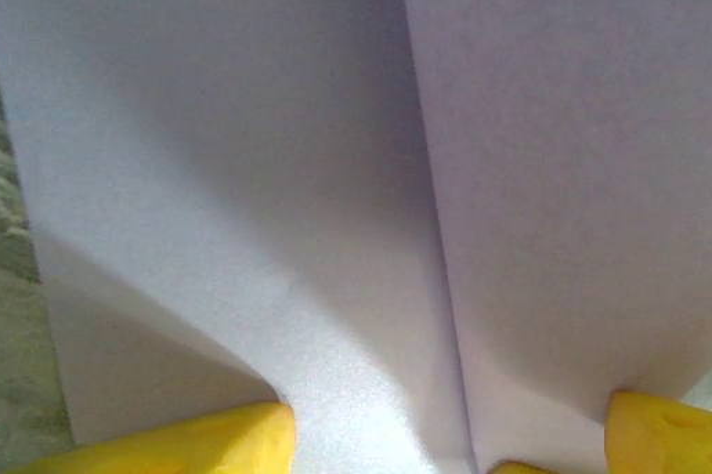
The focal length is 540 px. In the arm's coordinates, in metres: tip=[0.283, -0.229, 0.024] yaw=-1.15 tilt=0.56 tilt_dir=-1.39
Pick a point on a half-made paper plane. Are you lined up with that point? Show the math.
Half-made paper plane: at (401, 165)
Spot straight below the gripper: (411, 382)
Offset right in the picture ≈ 0.000 m
Offset up in the picture ≈ 0.045 m
Picture right, in the arm's axes = (cos(yaw), sin(yaw)) = (cos(-1.15), sin(-1.15)) = (0.408, -0.913)
Picture up, in the arm's axes = (-sin(yaw), cos(yaw)) = (0.913, 0.408)
Move = offset right × picture right + offset up × picture up = 0.000 × (0.408, -0.913) + 0.045 × (0.913, 0.408) = (0.041, 0.018) m
Goal = tip + move = (0.283, -0.229) + (0.041, 0.018) = (0.324, -0.211) m
Length of the move = √(0.041² + 0.018²) = 0.045 m
Lined up (within 0.02 m)? 0.045 ≥ 0.02, so no
